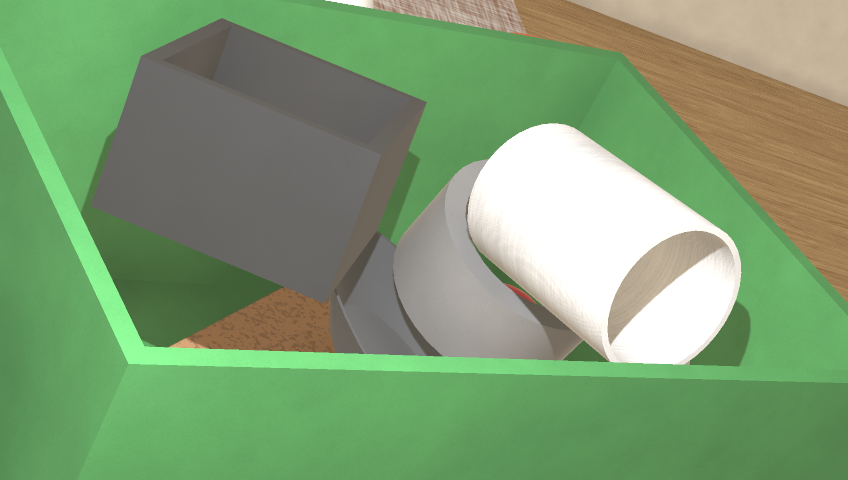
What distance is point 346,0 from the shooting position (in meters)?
0.981

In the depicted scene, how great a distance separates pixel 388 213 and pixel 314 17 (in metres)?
0.143

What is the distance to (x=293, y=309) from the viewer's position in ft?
2.779

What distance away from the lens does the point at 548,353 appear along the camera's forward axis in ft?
2.639

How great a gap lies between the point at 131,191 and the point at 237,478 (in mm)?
141

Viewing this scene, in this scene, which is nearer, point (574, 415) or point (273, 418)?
point (273, 418)

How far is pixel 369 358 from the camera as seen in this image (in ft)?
1.916

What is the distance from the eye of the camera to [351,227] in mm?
661

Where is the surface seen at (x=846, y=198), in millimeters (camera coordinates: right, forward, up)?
(835, 3412, 82)

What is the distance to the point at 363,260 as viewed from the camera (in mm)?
809

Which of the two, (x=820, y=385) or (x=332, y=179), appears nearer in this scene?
(x=332, y=179)

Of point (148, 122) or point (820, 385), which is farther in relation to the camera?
point (820, 385)

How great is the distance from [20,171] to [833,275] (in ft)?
8.639

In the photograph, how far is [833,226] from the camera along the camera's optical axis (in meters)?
3.268

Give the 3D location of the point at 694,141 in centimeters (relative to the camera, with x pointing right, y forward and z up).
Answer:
(13.5, 86.3, 4.9)

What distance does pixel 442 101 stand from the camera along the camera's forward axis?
873 mm

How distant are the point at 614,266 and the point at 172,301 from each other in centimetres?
26.0
